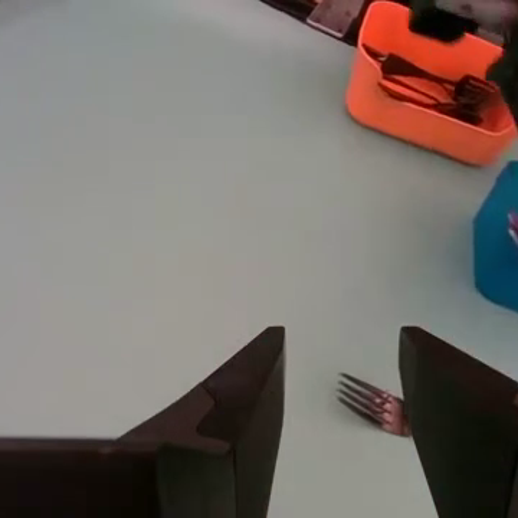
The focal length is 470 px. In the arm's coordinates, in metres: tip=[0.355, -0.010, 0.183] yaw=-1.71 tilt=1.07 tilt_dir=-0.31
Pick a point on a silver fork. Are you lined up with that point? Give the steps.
Silver fork: pixel (369, 400)
Going straight down, the gripper lands at: (212, 516)
Offset right in the picture ≈ 0.097 m
Offset up in the picture ≈ 0.075 m
Picture right, in the arm's axes = (cos(yaw), sin(yaw)) = (cos(-1.71), sin(-1.71)) = (-0.139, -0.990)
Picture up, in the arm's axes = (-sin(yaw), cos(yaw)) = (0.990, -0.139)
Move = offset right × picture right + offset up × picture up = 0.097 × (-0.139, -0.990) + 0.075 × (0.990, -0.139) = (0.061, -0.106) m
Target = tip + move = (0.355, -0.010) + (0.061, -0.106) = (0.416, -0.116) m
Distance to move = √(0.061² + (-0.106)²) = 0.122 m
Lined up (within 0.02 m)? 0.122 ≥ 0.02, so no
